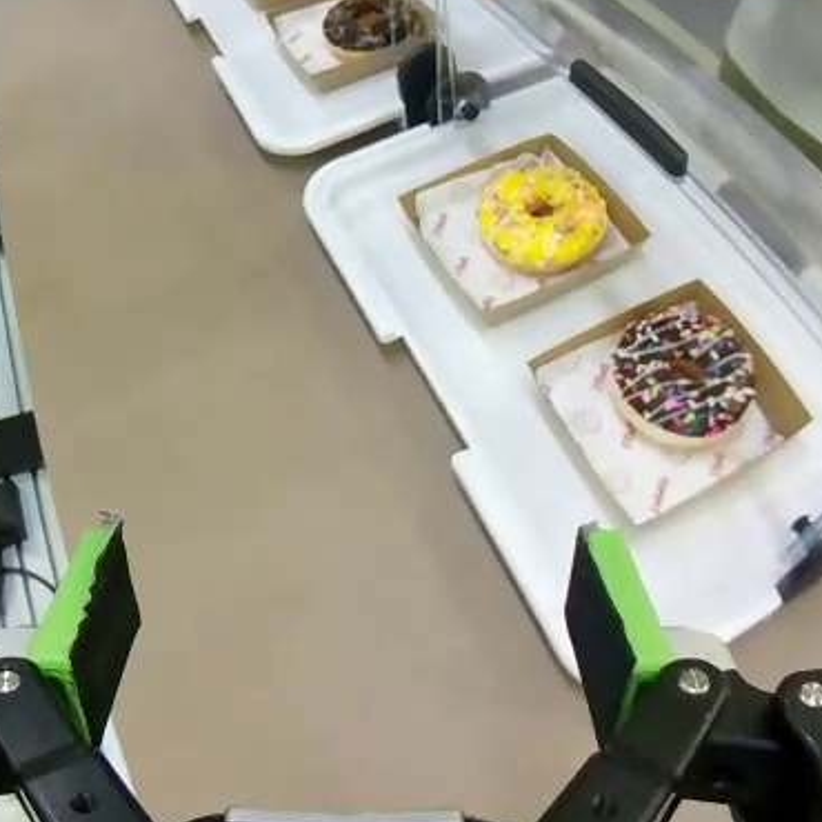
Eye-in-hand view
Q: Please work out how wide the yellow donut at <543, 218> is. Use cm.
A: roughly 9.5 cm
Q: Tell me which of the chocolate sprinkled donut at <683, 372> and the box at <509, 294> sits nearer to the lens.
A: the chocolate sprinkled donut
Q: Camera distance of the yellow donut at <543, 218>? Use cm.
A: roughly 55.5 cm
